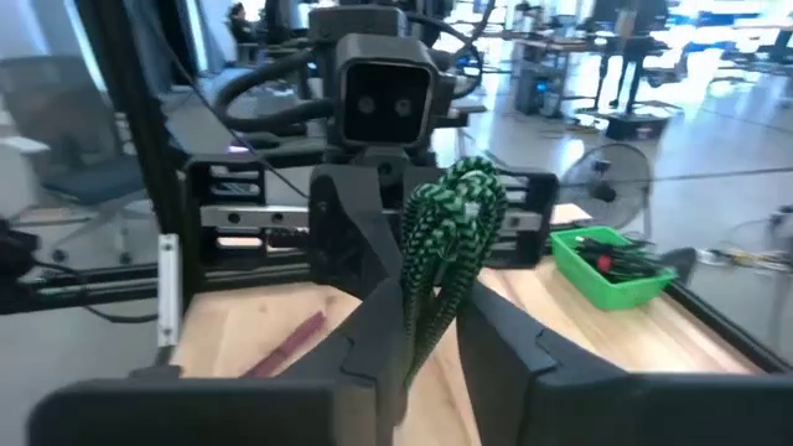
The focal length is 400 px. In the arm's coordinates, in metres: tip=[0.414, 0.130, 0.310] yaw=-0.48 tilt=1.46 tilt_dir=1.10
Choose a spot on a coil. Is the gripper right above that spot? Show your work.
Coil: pixel (423, 295)
Going straight down, the gripper lands at: (432, 294)
Error right in the picture ≈ -0.003 m
Error up in the picture ≈ -0.009 m
Picture right, in the arm's axes = (cos(yaw), sin(yaw)) = (cos(-0.48), sin(-0.48)) = (0.887, -0.462)
Picture up, in the arm's axes = (-sin(yaw), cos(yaw)) = (0.462, 0.887)
Move = error right × picture right + error up × picture up = -0.003 × (0.887, -0.462) + (-0.009) × (0.462, 0.887) = (-0.007, -0.007) m
Target = tip + move = (0.414, 0.130) + (-0.007, -0.007) = (0.407, 0.123) m
Length of the move = √((-0.007)² + (-0.007)²) = 0.010 m
Lined up (within 0.02 m)? 0.010 < 0.02, so yes
